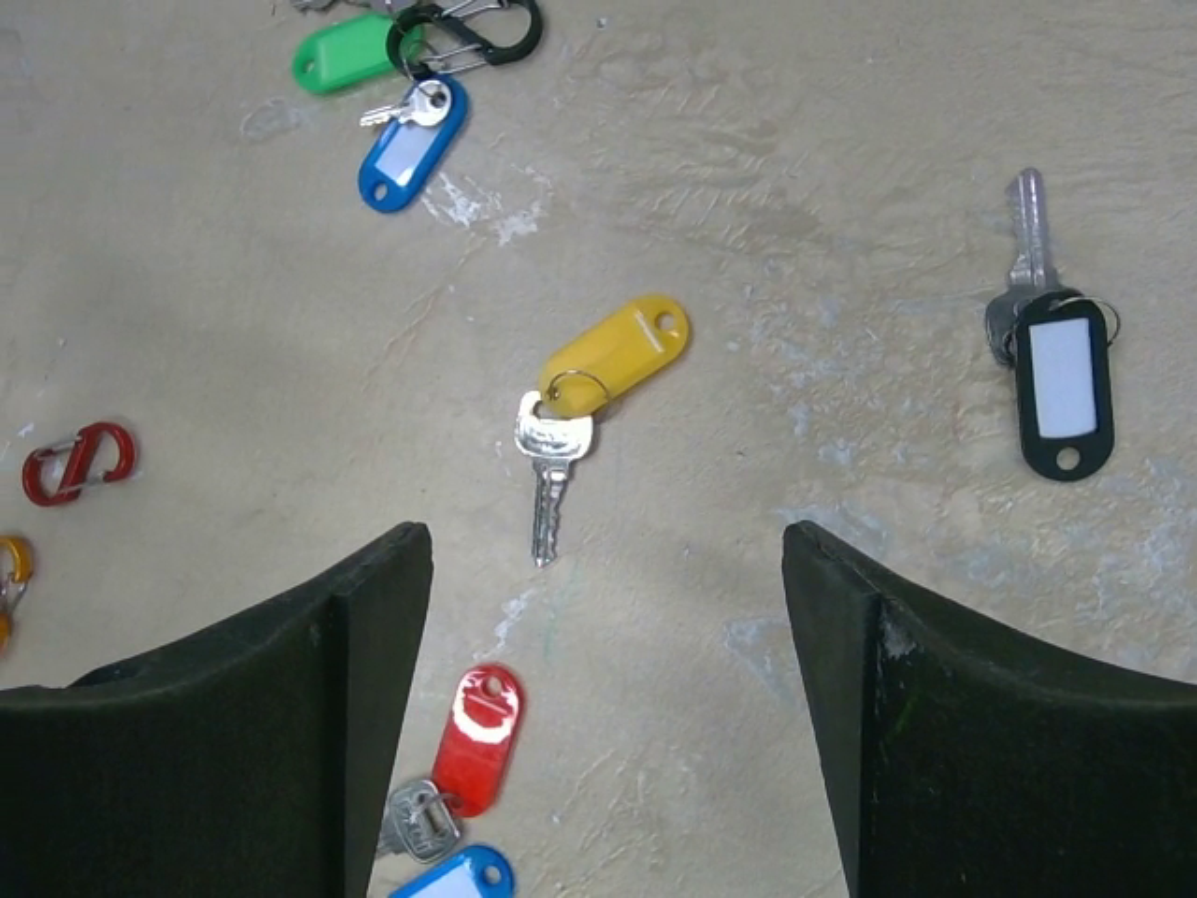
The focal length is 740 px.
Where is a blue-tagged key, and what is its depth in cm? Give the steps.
Position in the image: (421, 122)
Edges: (363, 195), (441, 76)
Size in pixels = sqrt((441 - 363)^2 + (195 - 76)^2) = 142 px
Physical size ≈ 4.6 cm
Depth = focal length * physical size / size in pixels = 740 * 4.6 / 142 = 24.0 cm
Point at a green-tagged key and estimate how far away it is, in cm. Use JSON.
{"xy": [343, 55], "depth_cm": 24.4}
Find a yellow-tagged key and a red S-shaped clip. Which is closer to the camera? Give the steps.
Yellow-tagged key: at (642, 337), depth ≈ 21.7 cm
Red S-shaped clip: at (85, 444), depth ≈ 26.6 cm
Comparison: 21.7 < 26.6
Answer: yellow-tagged key
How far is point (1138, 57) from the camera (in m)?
0.190
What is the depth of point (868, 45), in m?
0.207
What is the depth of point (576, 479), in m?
0.225
